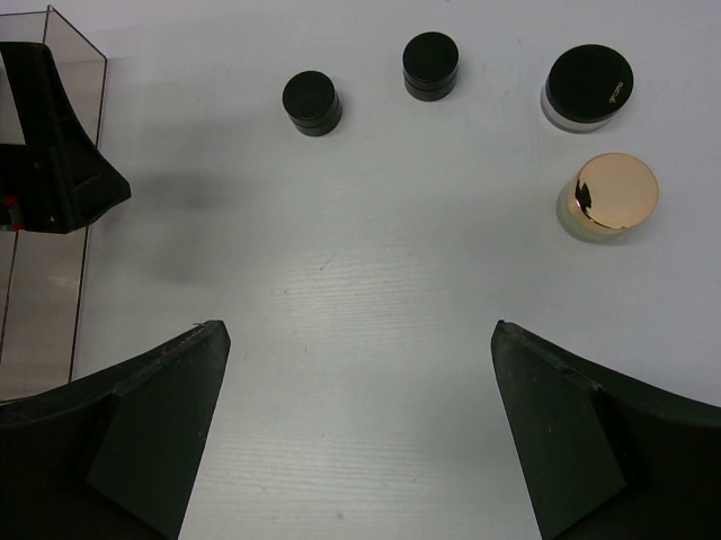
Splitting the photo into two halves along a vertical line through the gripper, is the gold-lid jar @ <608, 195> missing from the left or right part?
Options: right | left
left
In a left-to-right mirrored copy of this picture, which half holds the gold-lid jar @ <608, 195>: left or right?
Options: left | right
left
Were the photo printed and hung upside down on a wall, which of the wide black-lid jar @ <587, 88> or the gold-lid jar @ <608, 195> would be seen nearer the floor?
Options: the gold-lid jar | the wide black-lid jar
the wide black-lid jar
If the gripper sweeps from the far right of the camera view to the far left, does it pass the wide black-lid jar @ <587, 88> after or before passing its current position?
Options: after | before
before
